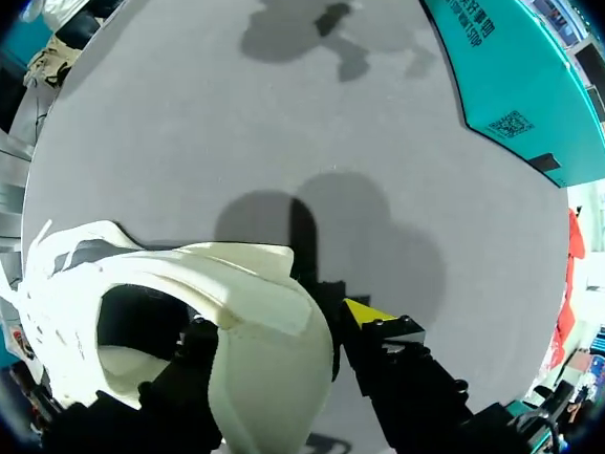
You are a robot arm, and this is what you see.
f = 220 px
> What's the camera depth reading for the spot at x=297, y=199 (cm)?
It's 15.4 cm away.
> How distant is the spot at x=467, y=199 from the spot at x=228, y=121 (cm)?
21.7 cm or so.
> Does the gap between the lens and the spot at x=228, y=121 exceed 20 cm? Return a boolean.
False
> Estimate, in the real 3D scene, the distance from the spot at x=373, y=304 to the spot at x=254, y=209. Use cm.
Approximately 11.2 cm.
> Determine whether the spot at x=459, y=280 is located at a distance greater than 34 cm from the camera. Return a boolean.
False
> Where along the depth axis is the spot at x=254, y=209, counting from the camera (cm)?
Depth: 15.2 cm.
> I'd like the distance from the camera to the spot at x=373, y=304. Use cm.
About 15.3 cm.
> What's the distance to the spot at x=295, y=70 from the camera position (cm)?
Roughly 15.9 cm.
